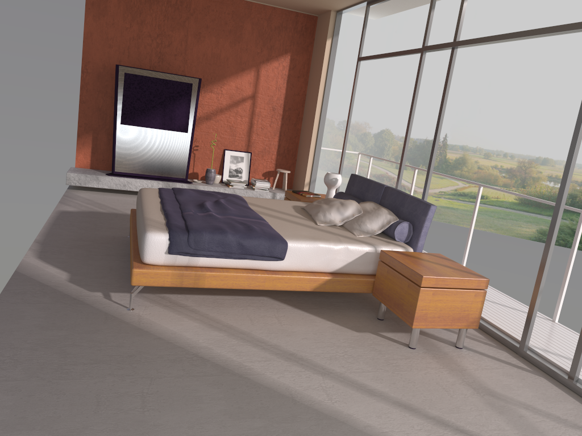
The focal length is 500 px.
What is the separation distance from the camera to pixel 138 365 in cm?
285

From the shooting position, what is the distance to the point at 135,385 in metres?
2.65

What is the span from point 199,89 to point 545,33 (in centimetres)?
504

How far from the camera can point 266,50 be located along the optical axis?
8.09 metres

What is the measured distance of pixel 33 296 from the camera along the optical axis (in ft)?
11.6

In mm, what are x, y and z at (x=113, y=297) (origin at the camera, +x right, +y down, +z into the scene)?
(-1319, 589, 3743)

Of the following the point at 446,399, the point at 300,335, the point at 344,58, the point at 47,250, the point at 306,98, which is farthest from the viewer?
the point at 344,58

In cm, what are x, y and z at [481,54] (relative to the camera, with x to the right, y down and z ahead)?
(843, -727, 2235)

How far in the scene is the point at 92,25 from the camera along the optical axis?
727 centimetres

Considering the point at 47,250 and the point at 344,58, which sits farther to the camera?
the point at 344,58

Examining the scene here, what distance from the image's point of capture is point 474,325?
3686 mm

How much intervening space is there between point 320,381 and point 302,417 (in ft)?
1.35

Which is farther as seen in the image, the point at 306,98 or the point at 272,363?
the point at 306,98

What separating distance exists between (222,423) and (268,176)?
251 inches

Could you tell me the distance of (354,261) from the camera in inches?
161

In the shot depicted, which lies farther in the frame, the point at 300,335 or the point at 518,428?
the point at 300,335

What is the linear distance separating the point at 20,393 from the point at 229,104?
6271mm

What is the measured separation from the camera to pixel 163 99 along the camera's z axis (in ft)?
24.2

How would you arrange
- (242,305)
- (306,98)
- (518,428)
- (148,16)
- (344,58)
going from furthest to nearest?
(344,58) > (306,98) > (148,16) > (242,305) > (518,428)

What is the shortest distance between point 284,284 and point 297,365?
33.7 inches

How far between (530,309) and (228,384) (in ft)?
7.58

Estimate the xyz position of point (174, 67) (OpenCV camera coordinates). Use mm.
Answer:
(-1781, -2313, 7725)

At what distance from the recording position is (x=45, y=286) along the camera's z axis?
374 centimetres
